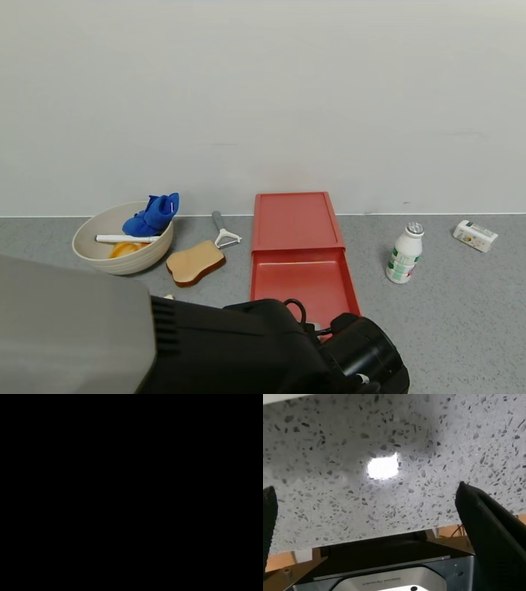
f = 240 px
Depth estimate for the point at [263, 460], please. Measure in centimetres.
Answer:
13.3
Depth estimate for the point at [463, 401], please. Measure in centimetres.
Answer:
14.7
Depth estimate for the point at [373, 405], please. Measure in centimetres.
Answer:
13.5
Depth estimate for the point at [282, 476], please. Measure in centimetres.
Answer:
14.0
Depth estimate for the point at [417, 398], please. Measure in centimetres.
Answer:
14.0
